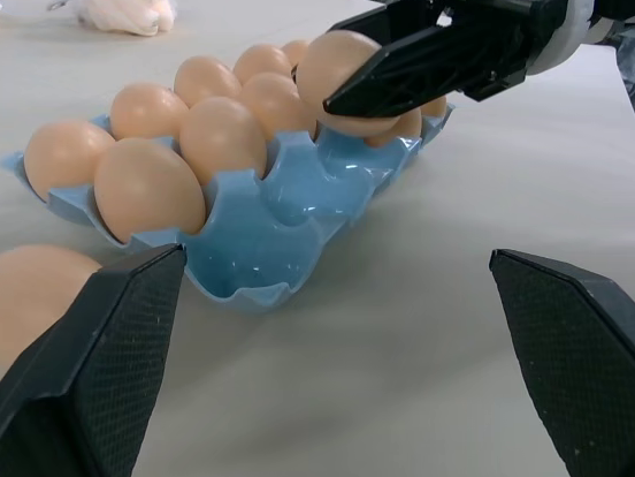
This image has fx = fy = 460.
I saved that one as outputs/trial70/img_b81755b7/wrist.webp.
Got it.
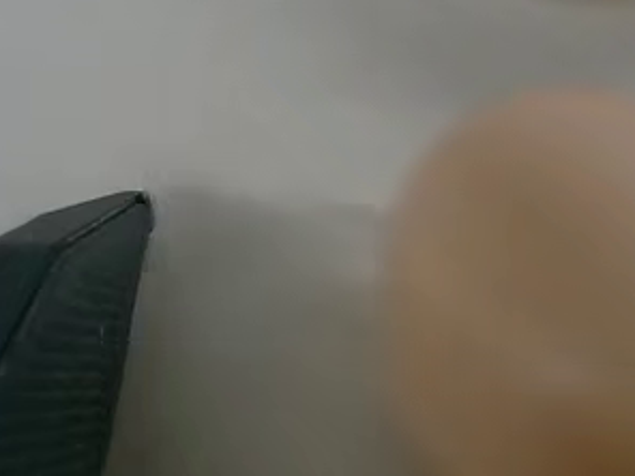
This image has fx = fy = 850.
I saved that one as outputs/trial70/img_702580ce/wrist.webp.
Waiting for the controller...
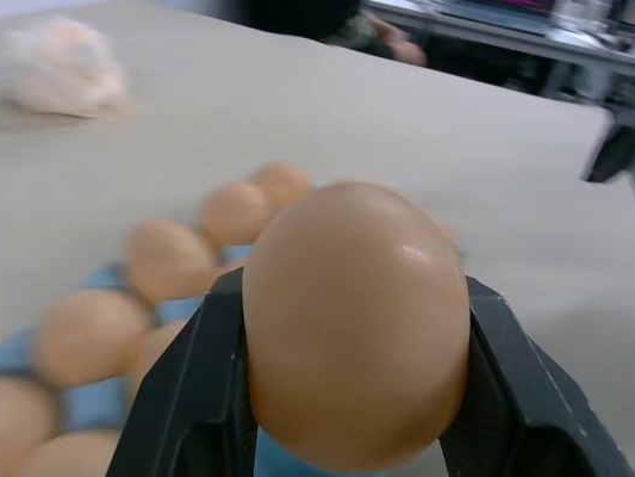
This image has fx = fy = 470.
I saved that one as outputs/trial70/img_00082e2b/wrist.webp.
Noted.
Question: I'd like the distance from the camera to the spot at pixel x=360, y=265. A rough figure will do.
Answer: 7 centimeters

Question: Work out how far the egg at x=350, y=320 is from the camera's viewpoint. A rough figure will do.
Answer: 7 centimeters

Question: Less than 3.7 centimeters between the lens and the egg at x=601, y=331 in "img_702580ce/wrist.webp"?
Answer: no

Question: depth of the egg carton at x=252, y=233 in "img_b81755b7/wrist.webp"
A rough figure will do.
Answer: 19 centimeters

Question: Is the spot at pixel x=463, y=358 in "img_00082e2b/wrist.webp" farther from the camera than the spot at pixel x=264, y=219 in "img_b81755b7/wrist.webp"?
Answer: no

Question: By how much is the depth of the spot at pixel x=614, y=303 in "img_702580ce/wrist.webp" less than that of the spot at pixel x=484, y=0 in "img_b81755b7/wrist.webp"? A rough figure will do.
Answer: 11 centimeters

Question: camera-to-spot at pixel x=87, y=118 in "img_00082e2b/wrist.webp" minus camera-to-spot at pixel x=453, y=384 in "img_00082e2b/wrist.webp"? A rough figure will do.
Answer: 34 centimeters

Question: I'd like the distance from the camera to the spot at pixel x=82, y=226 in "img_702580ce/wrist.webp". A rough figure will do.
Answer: 8 centimeters

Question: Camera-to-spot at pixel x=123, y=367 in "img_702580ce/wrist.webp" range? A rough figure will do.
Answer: 9 centimeters

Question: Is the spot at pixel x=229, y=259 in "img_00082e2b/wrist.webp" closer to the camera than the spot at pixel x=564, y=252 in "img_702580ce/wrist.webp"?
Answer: no

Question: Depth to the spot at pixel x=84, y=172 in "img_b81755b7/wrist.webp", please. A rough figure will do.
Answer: 18 centimeters

